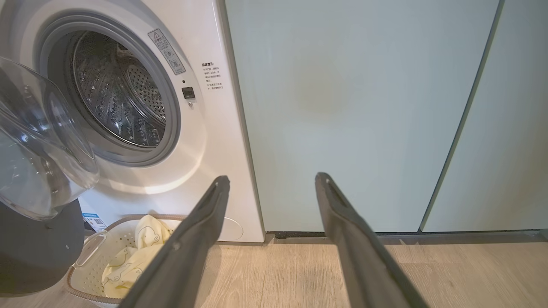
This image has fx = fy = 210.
Determine whether the spot at (475, 143) is located at a distance greater than 19 centimetres from the camera.
Yes.
For the spot at (120, 255) and the spot at (135, 90), whose distance to the camera is larger?
The spot at (135, 90).
How far back from the lens is the spot at (252, 108)?
39.3 centimetres.
What's the depth of the spot at (117, 240) in this frame?
58.1 centimetres.
For the spot at (212, 223) and the spot at (84, 250), which is farther from the camera?
The spot at (84, 250).
